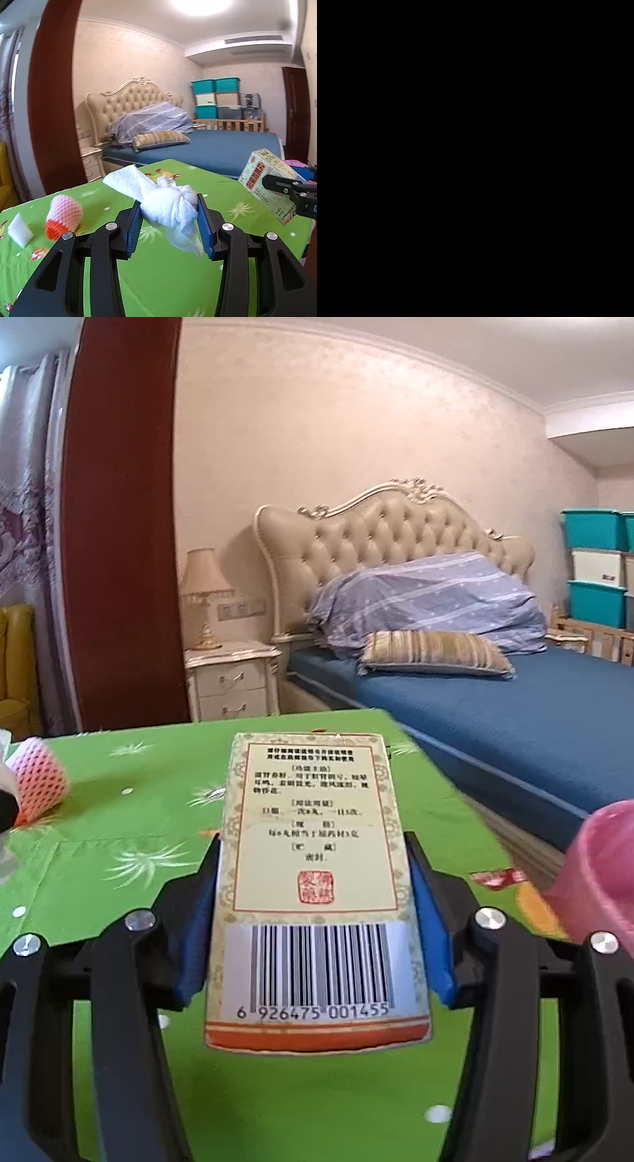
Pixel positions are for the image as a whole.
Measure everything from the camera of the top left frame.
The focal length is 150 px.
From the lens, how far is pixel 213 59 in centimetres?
333.0

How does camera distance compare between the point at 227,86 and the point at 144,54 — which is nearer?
the point at 144,54

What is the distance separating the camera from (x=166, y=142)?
1.475 meters

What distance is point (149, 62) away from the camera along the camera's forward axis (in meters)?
2.495

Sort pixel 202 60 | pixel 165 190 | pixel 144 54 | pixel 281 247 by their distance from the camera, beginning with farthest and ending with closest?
pixel 202 60 > pixel 144 54 > pixel 165 190 > pixel 281 247

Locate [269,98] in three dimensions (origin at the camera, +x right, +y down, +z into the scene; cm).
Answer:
(274.8, -156.4, 281.0)

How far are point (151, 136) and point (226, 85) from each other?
2.458 m

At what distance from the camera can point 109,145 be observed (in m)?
1.983

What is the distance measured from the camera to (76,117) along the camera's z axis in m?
1.733

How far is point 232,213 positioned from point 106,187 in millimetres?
378

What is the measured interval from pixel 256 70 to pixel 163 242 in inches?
170.00

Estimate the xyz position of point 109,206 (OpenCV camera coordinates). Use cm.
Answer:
(-12.8, 12.3, 36.1)

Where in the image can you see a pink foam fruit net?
(63, 214)

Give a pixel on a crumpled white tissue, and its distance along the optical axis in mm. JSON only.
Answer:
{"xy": [172, 202], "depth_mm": 98}

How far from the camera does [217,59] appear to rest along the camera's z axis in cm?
328.5

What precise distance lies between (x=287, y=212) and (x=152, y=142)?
136.6 cm

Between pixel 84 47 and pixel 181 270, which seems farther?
pixel 84 47

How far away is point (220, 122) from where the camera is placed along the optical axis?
10.393ft

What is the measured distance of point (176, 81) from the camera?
307.0cm
